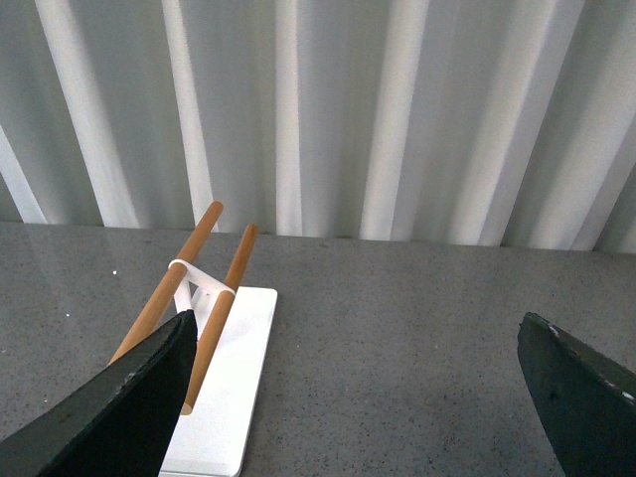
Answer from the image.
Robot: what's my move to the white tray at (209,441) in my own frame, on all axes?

left by 0.108 metres; down by 0.267 metres; forward by 0.145 metres

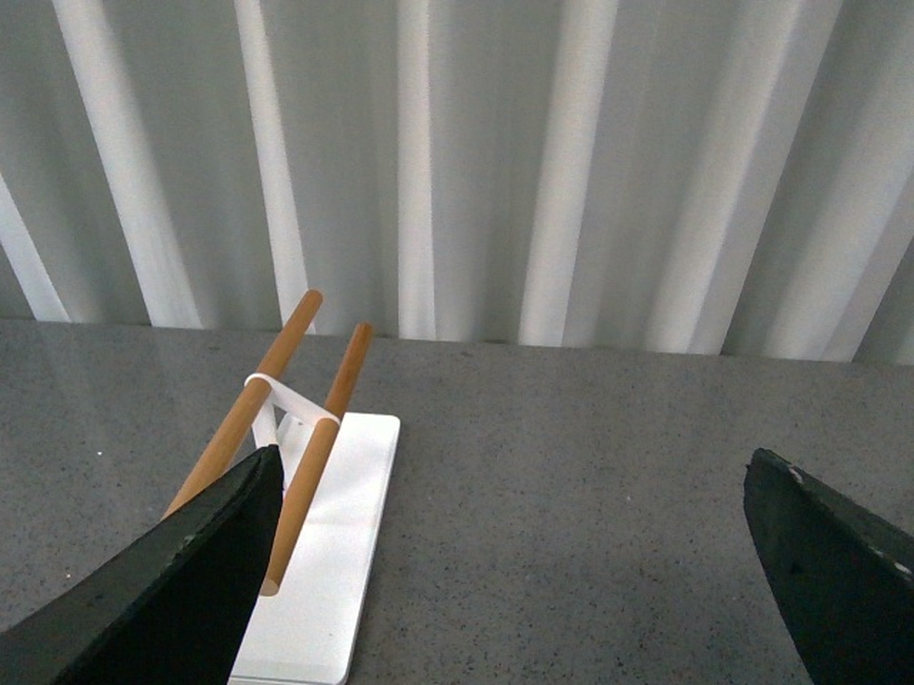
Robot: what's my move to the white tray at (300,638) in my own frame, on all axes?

left by 0.107 metres; down by 0.266 metres; forward by 0.141 metres

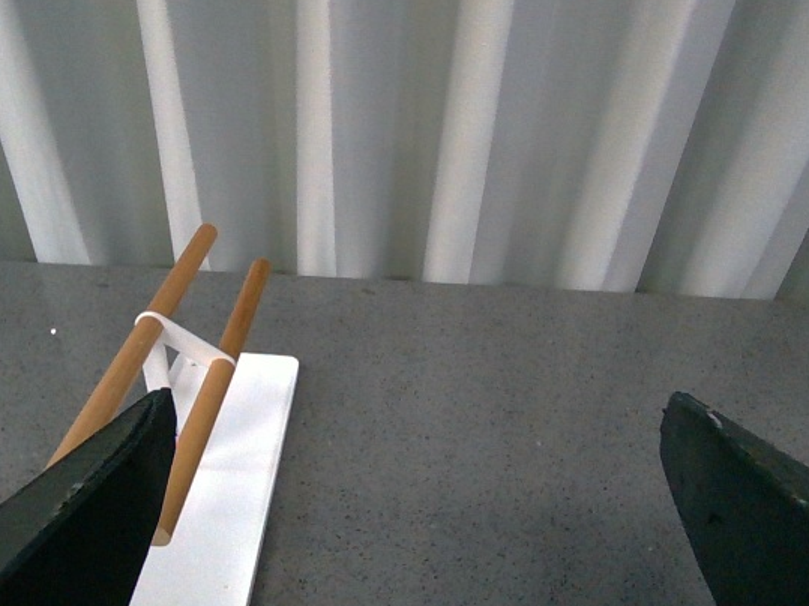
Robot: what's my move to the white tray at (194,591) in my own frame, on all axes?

left by 0.107 metres; down by 0.266 metres; forward by 0.141 metres

